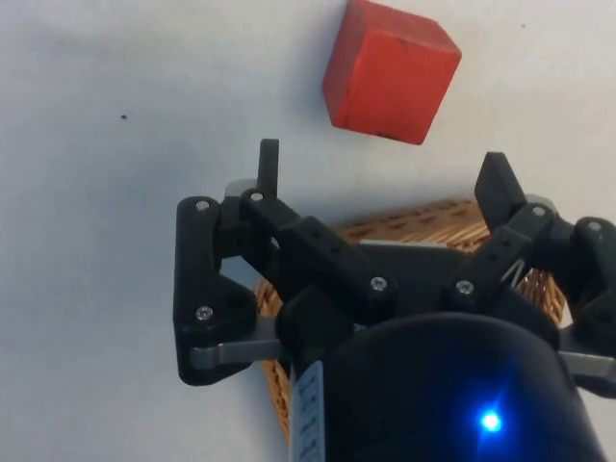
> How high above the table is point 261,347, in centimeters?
about 20.8 cm
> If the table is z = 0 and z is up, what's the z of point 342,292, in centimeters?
about 20.4 cm
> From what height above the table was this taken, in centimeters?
about 30.7 cm
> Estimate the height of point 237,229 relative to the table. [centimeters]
about 16.4 cm
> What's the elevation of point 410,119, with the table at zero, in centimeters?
about 5.0 cm
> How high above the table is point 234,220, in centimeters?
about 16.0 cm
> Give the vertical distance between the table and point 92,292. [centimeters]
about 0.0 cm
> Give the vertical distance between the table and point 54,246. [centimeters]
about 0.0 cm
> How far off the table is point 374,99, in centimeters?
about 5.1 cm
